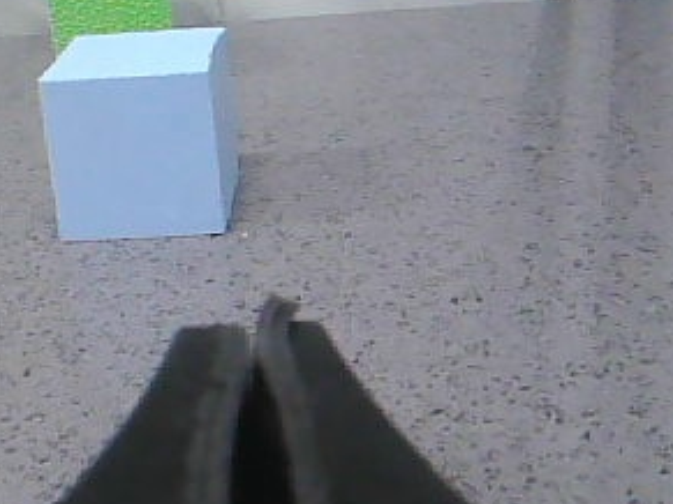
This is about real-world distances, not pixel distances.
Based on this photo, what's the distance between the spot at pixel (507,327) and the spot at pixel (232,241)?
Approximately 10.8 cm.
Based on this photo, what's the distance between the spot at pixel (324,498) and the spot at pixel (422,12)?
Approximately 61.4 cm.
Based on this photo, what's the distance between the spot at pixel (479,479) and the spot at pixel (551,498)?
Approximately 1.7 cm.
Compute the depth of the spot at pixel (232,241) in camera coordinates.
Approximately 39.7 cm.
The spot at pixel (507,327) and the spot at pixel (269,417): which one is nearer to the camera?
The spot at pixel (269,417).
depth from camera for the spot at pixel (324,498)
Approximately 8.3 cm.
